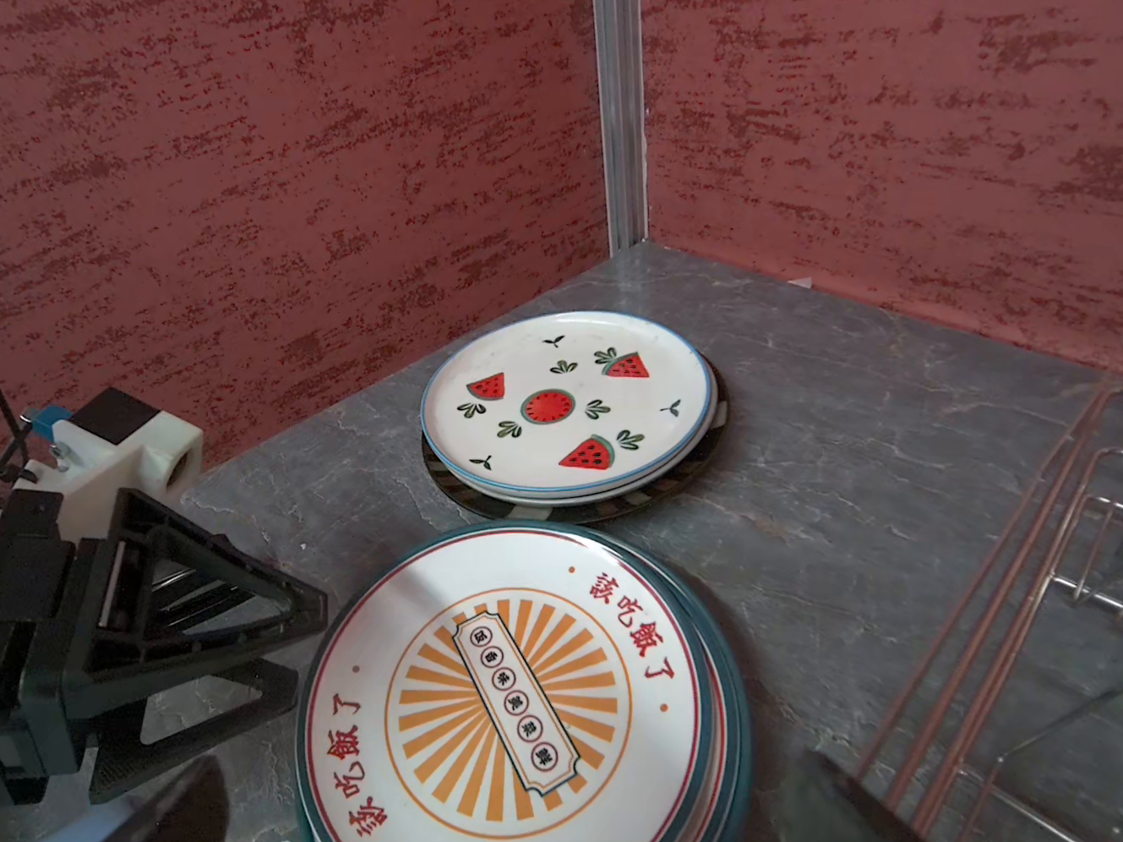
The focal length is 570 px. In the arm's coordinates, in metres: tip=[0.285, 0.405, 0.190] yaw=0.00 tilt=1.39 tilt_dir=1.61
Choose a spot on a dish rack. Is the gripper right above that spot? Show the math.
Dish rack: pixel (1095, 746)
Going straight down, the gripper lands: below the picture
Offset right in the picture ≈ 0.213 m
Offset up in the picture ≈ 0.073 m
Picture right, in the arm's axes = (cos(yaw), sin(yaw)) = (cos(0.00), sin(0.00)) = (1.000, 0.000)
Picture up, in the arm's axes = (-sin(yaw), cos(yaw)) = (0.000, 1.000)
Move = offset right × picture right + offset up × picture up = 0.213 × (1.000, 0.000) + 0.073 × (0.000, 1.000) = (0.213, 0.073) m
Goal = tip + move = (0.285, 0.405) + (0.213, 0.073) = (0.498, 0.478) m
Distance to move = √(0.213² + 0.073²) = 0.225 m
Lined up (within 0.02 m)? 0.225 ≥ 0.02, so no
